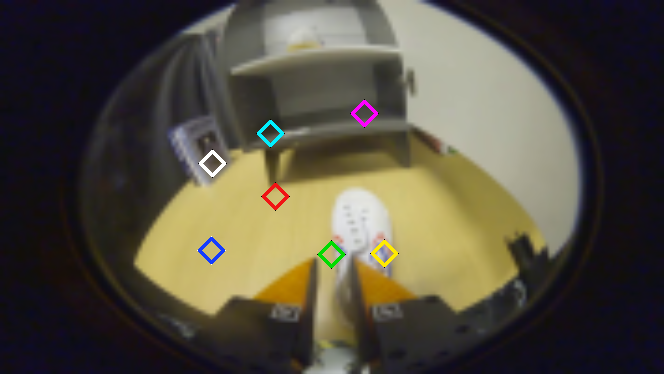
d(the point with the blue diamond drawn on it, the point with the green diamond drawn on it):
10 inches
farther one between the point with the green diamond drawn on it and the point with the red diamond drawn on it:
the point with the red diamond drawn on it
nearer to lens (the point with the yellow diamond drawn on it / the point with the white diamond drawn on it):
the point with the yellow diamond drawn on it
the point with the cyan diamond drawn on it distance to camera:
14 inches
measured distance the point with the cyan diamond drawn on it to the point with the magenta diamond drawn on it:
10 inches
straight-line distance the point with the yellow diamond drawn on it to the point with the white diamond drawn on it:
23 inches
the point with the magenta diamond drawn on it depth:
16 inches
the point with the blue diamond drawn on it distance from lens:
10 inches
